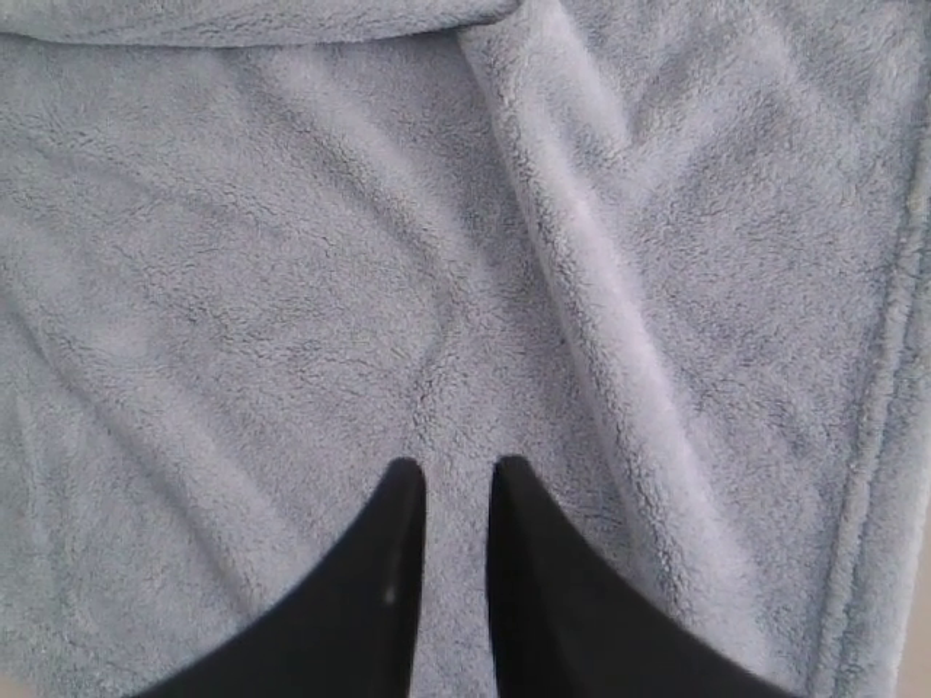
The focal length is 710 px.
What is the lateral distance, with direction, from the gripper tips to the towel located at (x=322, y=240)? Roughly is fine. 5 cm to the left.
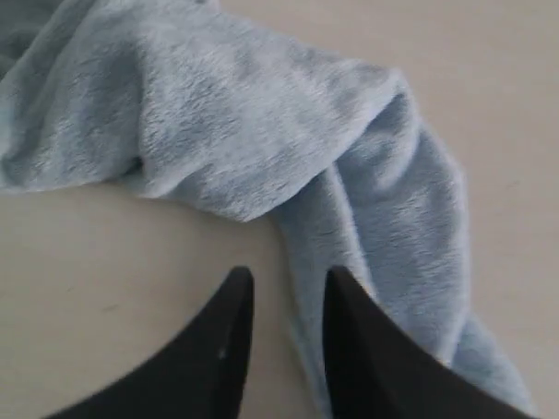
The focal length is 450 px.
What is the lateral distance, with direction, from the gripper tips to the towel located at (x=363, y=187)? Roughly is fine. 5 cm to the right.
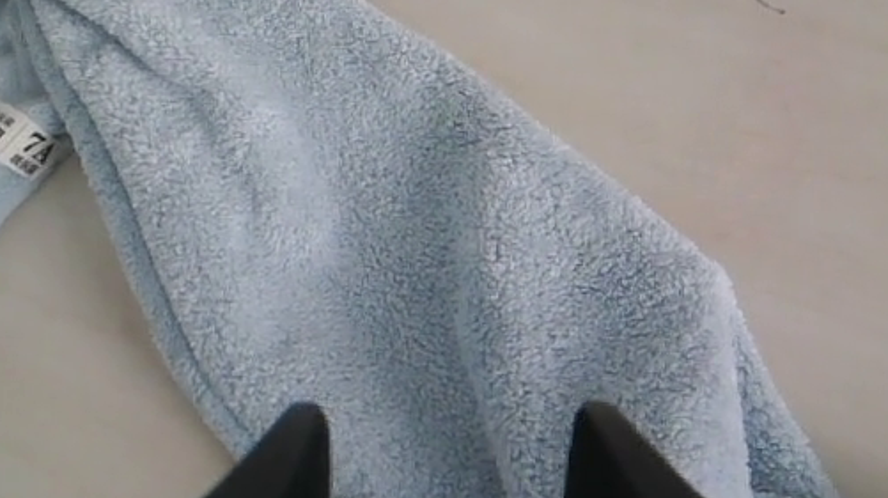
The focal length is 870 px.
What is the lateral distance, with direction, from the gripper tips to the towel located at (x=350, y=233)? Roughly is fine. 3 cm to the left.
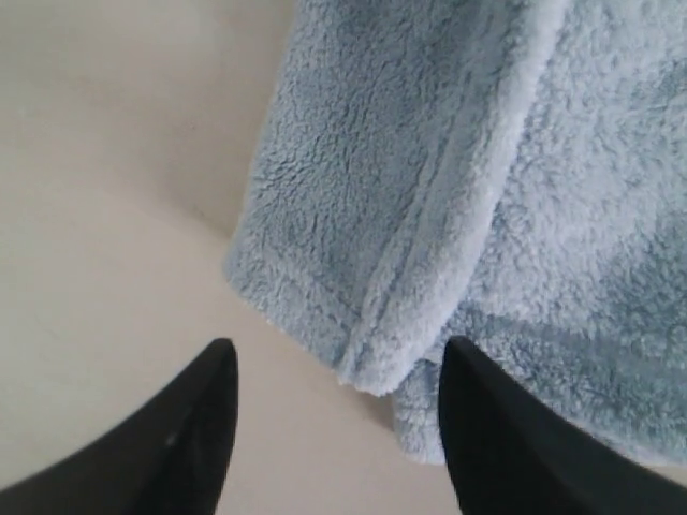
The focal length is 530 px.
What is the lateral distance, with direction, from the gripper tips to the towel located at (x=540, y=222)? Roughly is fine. 6 cm to the right.
